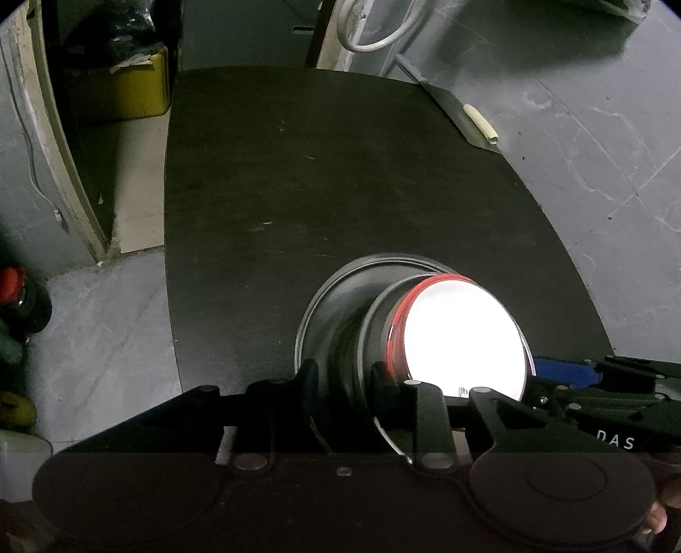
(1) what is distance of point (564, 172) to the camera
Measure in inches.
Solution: 14.1in
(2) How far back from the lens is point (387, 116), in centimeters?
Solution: 38.6cm
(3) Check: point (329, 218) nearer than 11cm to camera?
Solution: No
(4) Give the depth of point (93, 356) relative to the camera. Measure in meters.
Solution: 0.761m
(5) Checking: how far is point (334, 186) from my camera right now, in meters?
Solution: 0.292m
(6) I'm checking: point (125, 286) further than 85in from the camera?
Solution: No
